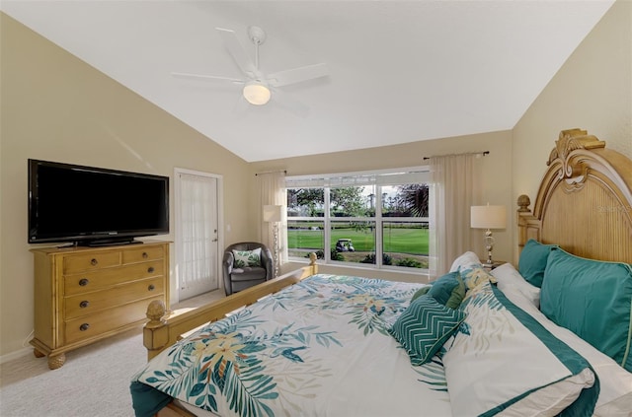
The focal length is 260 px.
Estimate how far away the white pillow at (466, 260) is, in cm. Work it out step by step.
Endpoints: (448, 271), (480, 261)
True size ≈ 27.6 cm
Apparent size = sqrt((480 - 448)^2 + (271 - 261)^2) = 34 px
Distance from the camera = focal length * true size / apparent size = 260 * 27.6 / 34 = 211.1 cm
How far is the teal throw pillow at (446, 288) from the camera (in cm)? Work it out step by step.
Endpoints: (458, 271), (441, 304)
True size ≈ 23.4 cm
Apparent size = sqrt((458 - 441)^2 + (304 - 271)^2) = 37 px
Distance from the camera = focal length * true size / apparent size = 260 * 23.4 / 37 = 164.4 cm
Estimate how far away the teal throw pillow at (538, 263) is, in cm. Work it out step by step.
Endpoints: (554, 244), (536, 287)
True size ≈ 30.1 cm
Apparent size = sqrt((554 - 536)^2 + (287 - 244)^2) = 47 px
Distance from the camera = focal length * true size / apparent size = 260 * 30.1 / 47 = 166.5 cm
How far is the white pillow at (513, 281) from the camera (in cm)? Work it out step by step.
Endpoints: (493, 268), (539, 306)
True size ≈ 37.4 cm
Apparent size = sqrt((539 - 493)^2 + (306 - 268)^2) = 60 px
Distance from the camera = focal length * true size / apparent size = 260 * 37.4 / 60 = 162.1 cm
